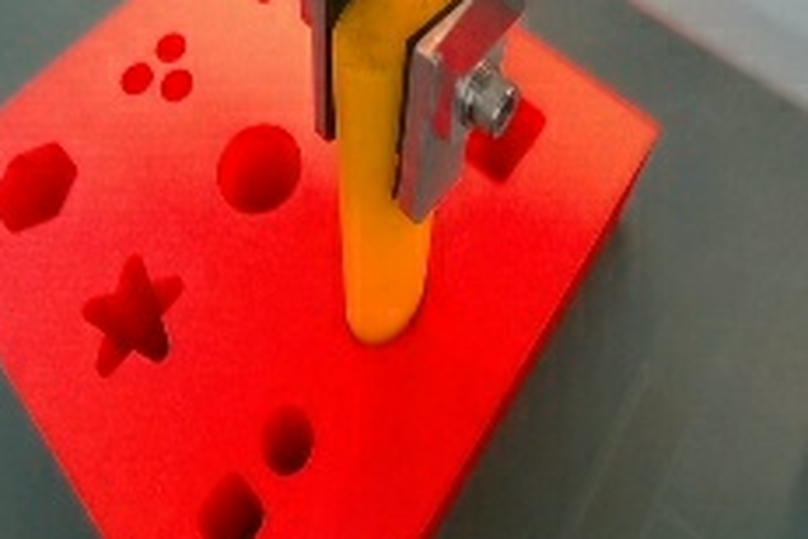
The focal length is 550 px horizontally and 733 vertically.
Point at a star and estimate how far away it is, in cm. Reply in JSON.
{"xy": [134, 320], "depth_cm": 21.8}
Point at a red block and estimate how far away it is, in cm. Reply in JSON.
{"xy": [505, 383], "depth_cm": 18.5}
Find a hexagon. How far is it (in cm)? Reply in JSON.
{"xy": [36, 187], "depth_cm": 24.4}
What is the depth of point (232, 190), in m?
0.239
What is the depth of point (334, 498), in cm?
17.2
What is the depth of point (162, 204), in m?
0.221
